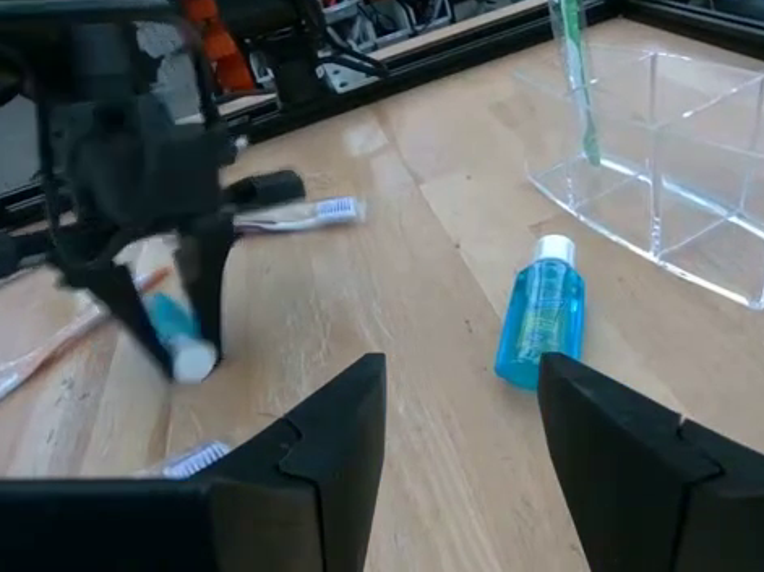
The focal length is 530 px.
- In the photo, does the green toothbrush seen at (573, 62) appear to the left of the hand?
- No.
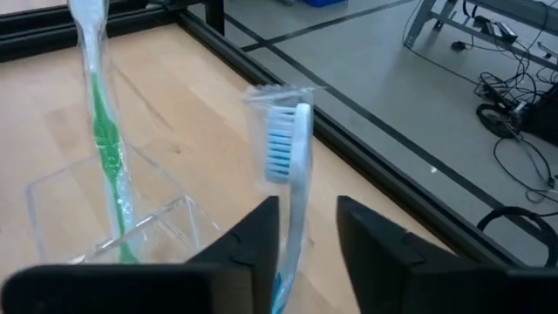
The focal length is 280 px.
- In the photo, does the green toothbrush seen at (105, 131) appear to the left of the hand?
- Yes.
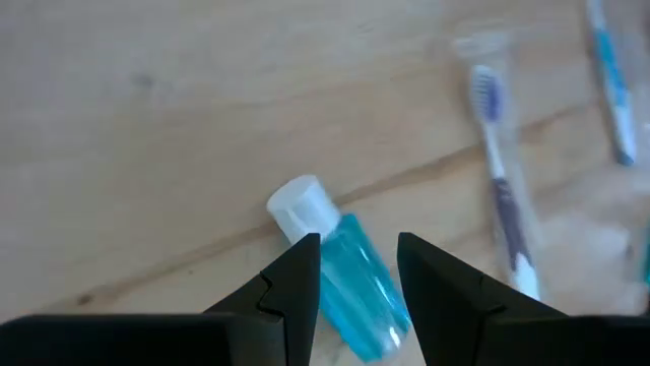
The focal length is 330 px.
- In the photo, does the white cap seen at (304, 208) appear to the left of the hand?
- Yes.
